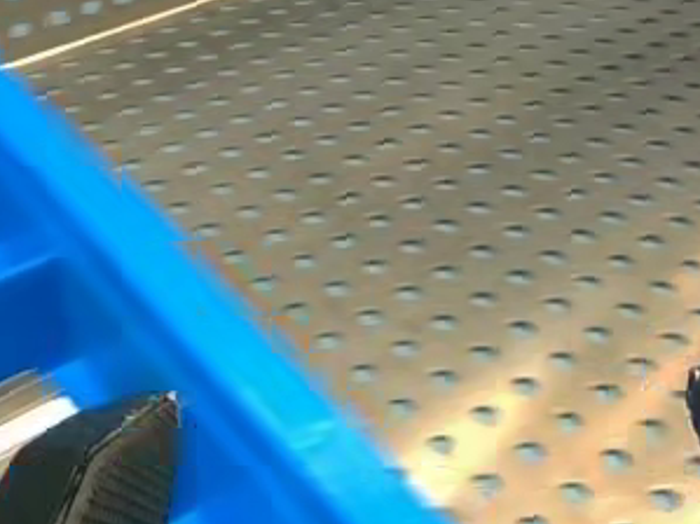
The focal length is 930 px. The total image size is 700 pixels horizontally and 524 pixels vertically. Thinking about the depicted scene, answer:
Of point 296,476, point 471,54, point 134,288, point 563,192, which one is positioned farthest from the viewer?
point 471,54

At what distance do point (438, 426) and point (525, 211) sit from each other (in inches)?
3.81

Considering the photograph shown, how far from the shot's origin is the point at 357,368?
26.4cm

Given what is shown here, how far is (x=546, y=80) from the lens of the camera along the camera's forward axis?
0.374m

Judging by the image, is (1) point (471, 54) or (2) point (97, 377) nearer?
(2) point (97, 377)

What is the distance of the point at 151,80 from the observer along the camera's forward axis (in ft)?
1.223

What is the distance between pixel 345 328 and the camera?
274mm

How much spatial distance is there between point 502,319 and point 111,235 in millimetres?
127

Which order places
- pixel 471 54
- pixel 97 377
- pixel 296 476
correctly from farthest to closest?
pixel 471 54, pixel 97 377, pixel 296 476

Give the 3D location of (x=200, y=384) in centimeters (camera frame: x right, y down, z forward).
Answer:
(-2.9, 2.4, 17.8)

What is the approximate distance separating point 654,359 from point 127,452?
0.681 ft

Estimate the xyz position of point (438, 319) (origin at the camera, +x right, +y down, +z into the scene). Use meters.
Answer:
(0.027, 0.017, 0.279)

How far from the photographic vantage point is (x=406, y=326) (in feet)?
0.902

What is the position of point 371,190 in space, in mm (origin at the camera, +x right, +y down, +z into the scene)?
(7, -24, 321)

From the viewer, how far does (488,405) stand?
25.3 cm

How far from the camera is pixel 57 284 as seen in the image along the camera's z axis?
0.736ft

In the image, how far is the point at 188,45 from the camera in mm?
394

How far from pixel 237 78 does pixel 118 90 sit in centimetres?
4.7

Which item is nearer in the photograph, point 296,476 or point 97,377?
point 296,476

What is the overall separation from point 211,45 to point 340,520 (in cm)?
28.3

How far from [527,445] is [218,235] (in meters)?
0.122

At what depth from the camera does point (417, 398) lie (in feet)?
0.837

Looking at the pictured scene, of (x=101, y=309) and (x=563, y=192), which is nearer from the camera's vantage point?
(x=101, y=309)
